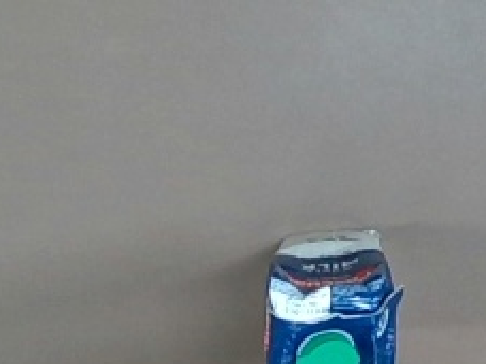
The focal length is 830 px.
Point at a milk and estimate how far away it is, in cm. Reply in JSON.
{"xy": [329, 320], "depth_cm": 44.0}
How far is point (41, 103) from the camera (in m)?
0.62
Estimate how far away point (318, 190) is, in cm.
63.0
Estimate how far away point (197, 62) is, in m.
0.61
